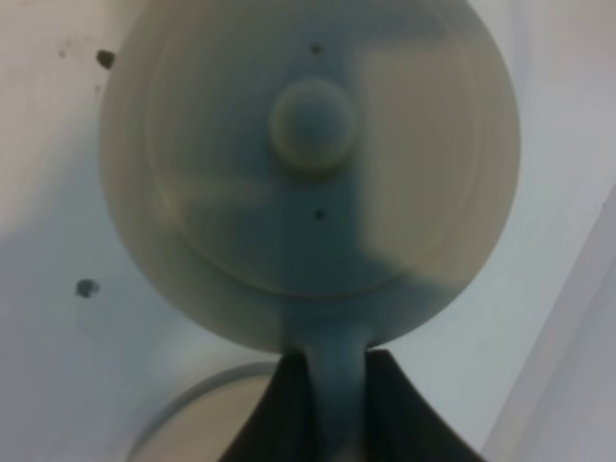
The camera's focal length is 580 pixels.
Query: Which one is closer to the lens, the spot at [57, 296] or the spot at [257, 372], in this image?
Result: the spot at [57, 296]
Query: Find the distance between the spot at [3, 226] and the spot at [57, 296].
Result: 3 centimeters
Query: Compute the norm of the vector from the spot at [598, 349] to the spot at [257, 372].
Result: 28 centimeters
Query: What depth would a depth sensor at the camera report for the spot at [485, 349]?
Result: 40 centimeters
Query: depth from camera for the spot at [598, 349]
Result: 43 centimeters
Query: Give me the range from the camera to the spot at [3, 226].
Result: 19 centimeters
Query: Tell which is farther away: the spot at [224, 366] or the spot at [561, 155].
Result: the spot at [561, 155]
Query: Find the real distance, not the image one, between the spot at [561, 155] and the spot at [485, 349].
Result: 14 centimeters
